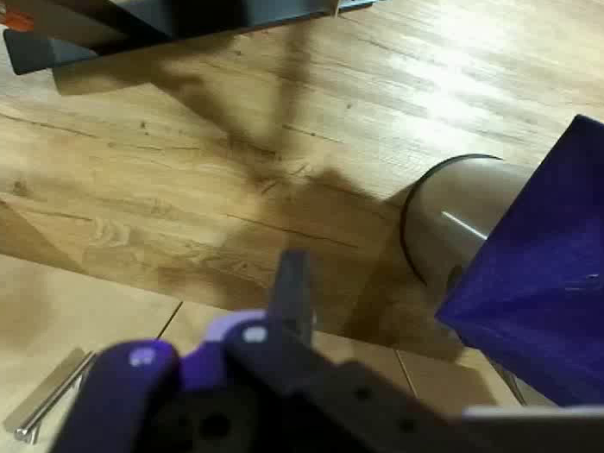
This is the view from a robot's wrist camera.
What is the depth separation between the blue bag at [589, 248] and the surface at [100, 257], the farther of the two?
That's about 0.81 metres.

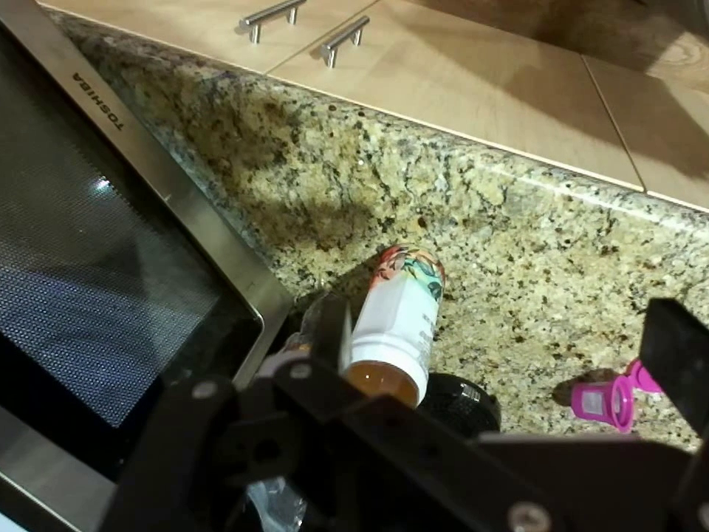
What is the depth separation between the microwave at [106, 244] and the counter at [535, 280], the farther of the two?
That's about 0.09 metres.

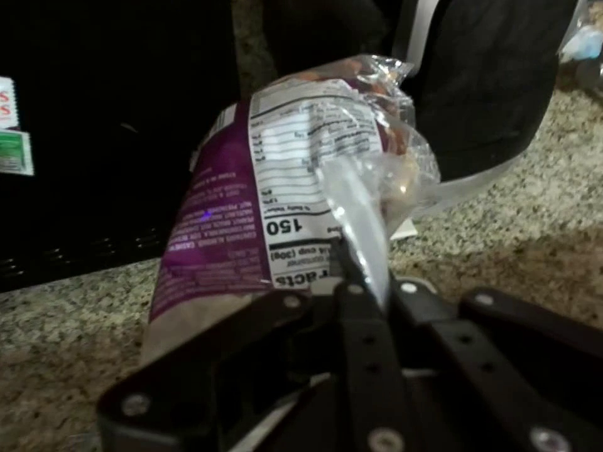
What is the depth separation between the microwave at [120, 189] and the surface at [579, 195], the farther of the two?
That's about 0.32 metres.

